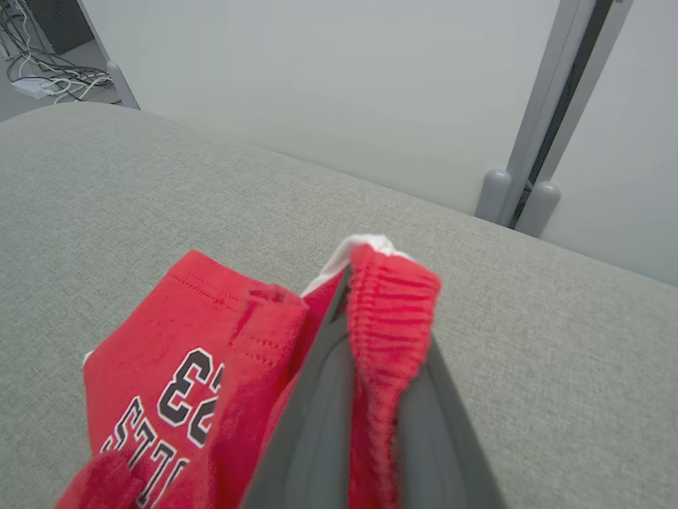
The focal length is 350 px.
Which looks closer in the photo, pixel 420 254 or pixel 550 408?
pixel 550 408

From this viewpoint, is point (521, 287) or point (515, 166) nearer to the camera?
point (521, 287)

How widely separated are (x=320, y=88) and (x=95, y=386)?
536mm

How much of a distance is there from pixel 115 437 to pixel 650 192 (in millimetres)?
573

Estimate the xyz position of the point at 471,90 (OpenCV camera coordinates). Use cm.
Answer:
(17.7, -22.0, 43.8)

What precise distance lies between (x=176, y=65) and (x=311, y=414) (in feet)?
2.914

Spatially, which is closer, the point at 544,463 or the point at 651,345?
the point at 544,463

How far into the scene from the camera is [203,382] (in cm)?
15.7

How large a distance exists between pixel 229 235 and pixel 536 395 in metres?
0.222

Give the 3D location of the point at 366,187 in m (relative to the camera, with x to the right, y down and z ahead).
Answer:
(0.026, -0.061, 0.308)

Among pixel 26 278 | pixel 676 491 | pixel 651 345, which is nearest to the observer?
pixel 676 491

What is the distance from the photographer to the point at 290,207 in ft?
0.935

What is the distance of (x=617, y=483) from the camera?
0.445 feet

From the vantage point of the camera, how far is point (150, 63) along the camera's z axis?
80.5cm

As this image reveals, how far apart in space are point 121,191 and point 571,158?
1.688 ft

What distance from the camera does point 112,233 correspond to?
270 millimetres

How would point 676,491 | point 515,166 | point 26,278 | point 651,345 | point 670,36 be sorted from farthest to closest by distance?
point 515,166
point 670,36
point 26,278
point 651,345
point 676,491

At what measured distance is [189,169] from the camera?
0.332m

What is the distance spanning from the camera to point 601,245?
47.8cm

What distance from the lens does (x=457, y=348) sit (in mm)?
186

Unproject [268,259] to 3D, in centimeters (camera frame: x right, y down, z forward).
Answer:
(-4.7, 0.3, 24.2)

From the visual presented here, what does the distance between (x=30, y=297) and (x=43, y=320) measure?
0.089ft

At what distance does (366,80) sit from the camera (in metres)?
0.518
